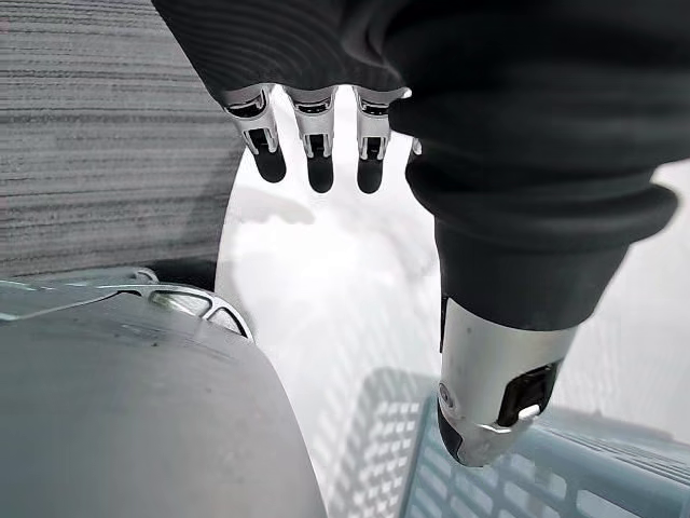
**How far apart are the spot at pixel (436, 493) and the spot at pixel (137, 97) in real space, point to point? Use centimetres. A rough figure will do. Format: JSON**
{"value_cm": 94}

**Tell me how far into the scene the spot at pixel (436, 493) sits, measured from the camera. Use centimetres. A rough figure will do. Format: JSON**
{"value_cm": 29}

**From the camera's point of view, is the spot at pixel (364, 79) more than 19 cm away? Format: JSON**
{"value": false}

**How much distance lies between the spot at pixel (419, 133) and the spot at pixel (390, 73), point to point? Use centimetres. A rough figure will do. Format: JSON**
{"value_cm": 4}

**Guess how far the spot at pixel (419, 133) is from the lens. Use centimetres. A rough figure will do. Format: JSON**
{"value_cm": 6}

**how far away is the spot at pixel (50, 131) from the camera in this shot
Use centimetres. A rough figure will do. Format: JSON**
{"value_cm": 70}

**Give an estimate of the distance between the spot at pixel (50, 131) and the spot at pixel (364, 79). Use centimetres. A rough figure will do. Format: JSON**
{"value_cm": 93}

